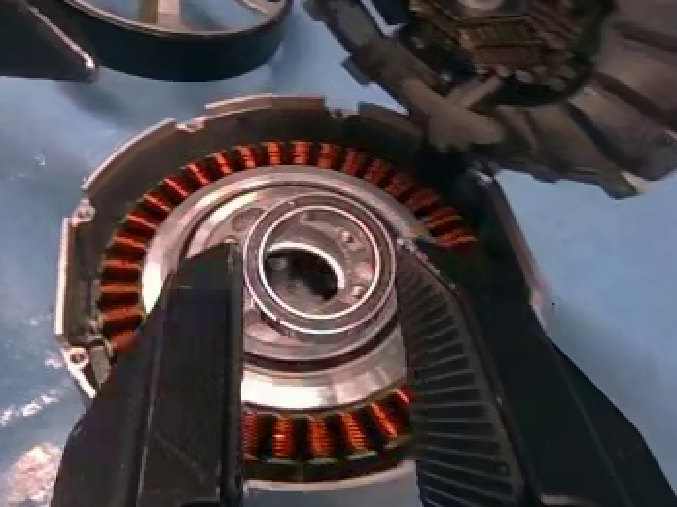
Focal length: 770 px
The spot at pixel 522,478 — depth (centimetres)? around 6.7 centimetres
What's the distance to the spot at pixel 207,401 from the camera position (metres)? around 0.070 metres
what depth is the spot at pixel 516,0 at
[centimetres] around 13.5 centimetres
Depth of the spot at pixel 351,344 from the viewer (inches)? around 6.0 inches
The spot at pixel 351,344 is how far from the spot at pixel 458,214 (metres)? around 0.045 metres
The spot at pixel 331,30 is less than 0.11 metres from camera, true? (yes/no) no
